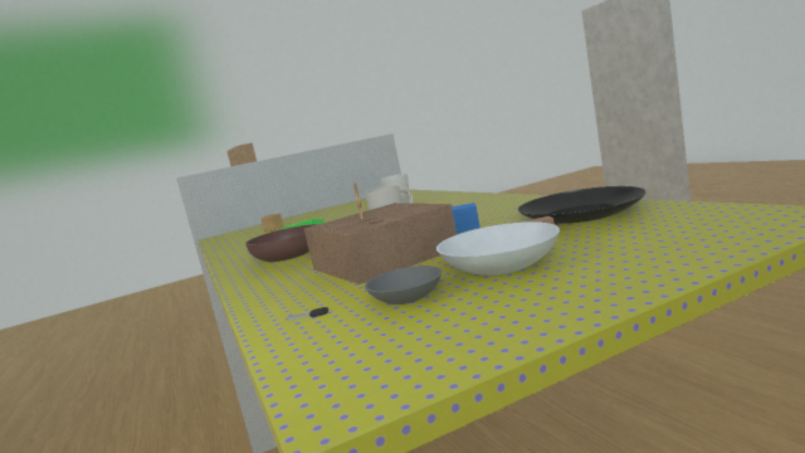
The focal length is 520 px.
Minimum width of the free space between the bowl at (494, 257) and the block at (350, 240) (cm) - 5.9 cm
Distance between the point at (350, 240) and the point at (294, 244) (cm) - 28.3 cm
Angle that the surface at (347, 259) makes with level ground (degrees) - 89 deg
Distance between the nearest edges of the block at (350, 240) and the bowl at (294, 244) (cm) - 11.1 cm
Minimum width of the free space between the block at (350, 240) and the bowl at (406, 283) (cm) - 7.1 cm
